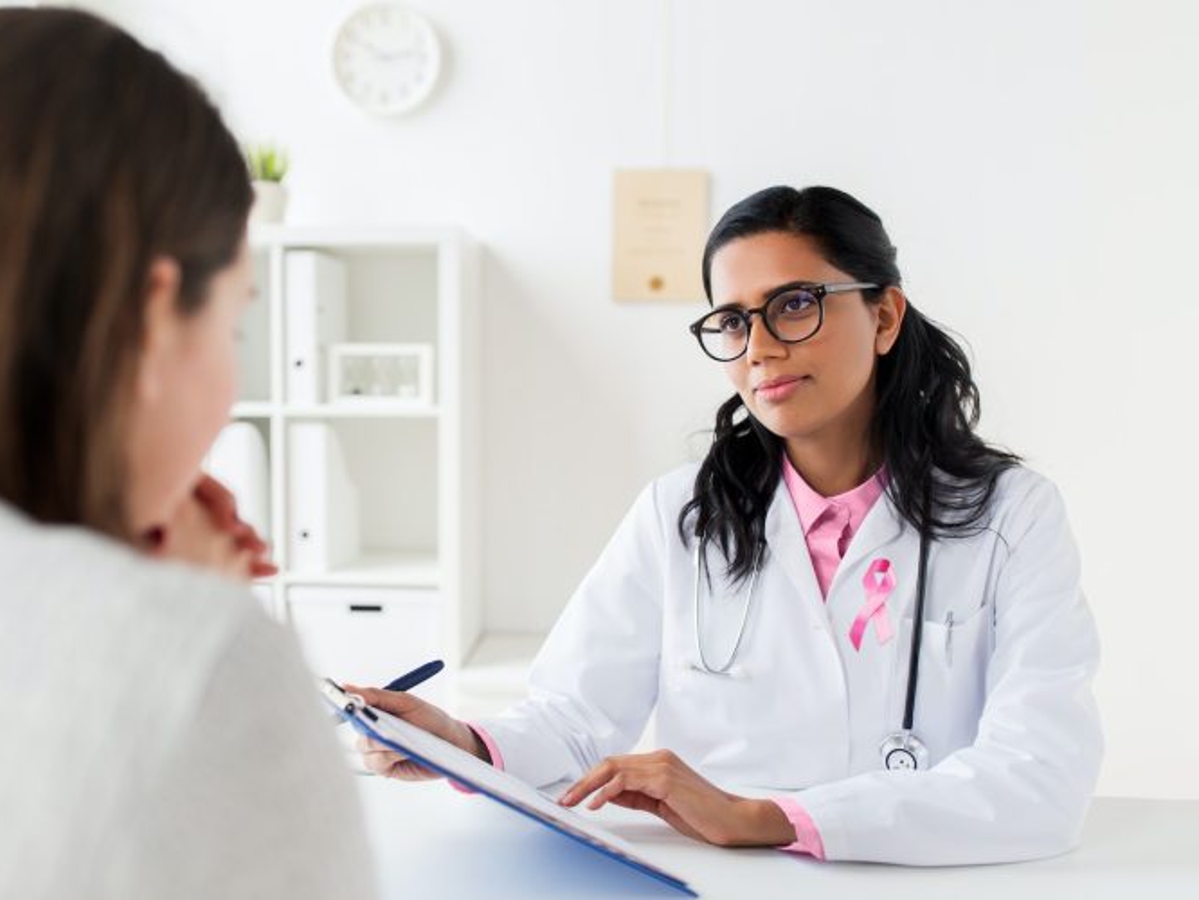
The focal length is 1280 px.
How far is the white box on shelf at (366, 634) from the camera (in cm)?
275.2
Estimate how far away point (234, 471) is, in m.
2.764
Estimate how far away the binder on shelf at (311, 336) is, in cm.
273.8
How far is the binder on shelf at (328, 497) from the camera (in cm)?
277.1
